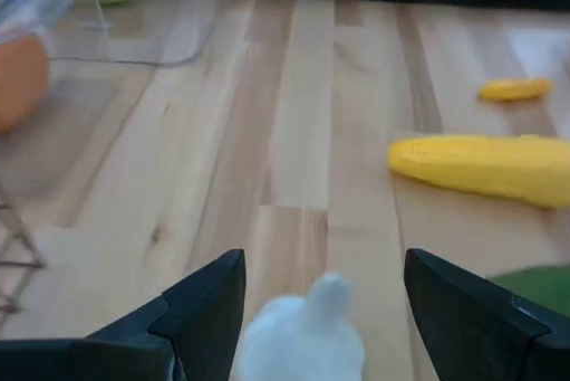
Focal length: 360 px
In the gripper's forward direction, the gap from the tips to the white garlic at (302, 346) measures 1.5 centimetres.
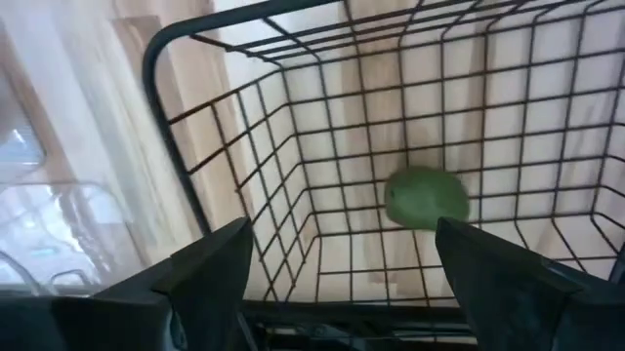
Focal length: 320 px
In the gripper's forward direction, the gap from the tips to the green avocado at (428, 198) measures 11.2 centimetres.
